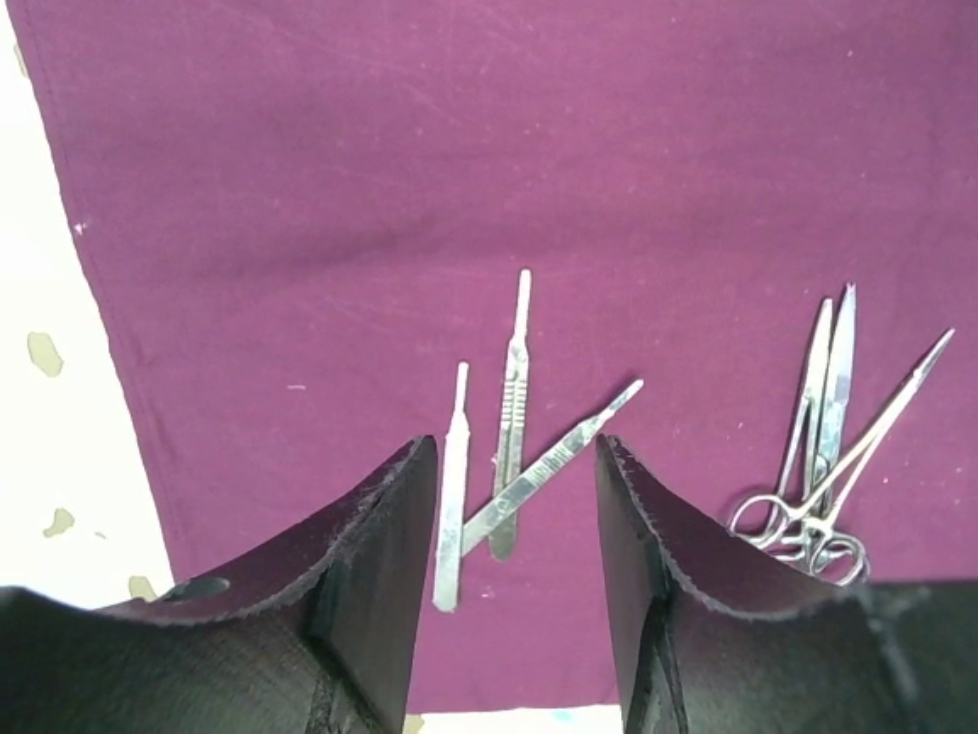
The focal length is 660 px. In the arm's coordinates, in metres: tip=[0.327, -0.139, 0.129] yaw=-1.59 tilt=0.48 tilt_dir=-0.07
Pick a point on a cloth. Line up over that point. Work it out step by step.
Cloth: at (323, 129)
Going straight down, the gripper lands at: (520, 291)
Gap right in the picture ~ -0.068 m
Gap up in the picture ~ 0.060 m
Picture right, in the arm's axes = (cos(yaw), sin(yaw)) = (cos(-1.59), sin(-1.59)) = (-0.019, -1.000)
Picture up, in the arm's axes = (-sin(yaw), cos(yaw)) = (1.000, -0.019)
Move = gap right * picture right + gap up * picture up = -0.068 * (-0.019, -1.000) + 0.060 * (1.000, -0.019) = (0.061, 0.067) m
Target = tip + move = (0.327, -0.139) + (0.061, 0.067) = (0.388, -0.072) m
Distance to move = sqrt(0.061**2 + 0.067**2) = 0.091 m
Lined up before moving (within 0.02 m)? 0.091 >= 0.02, so no
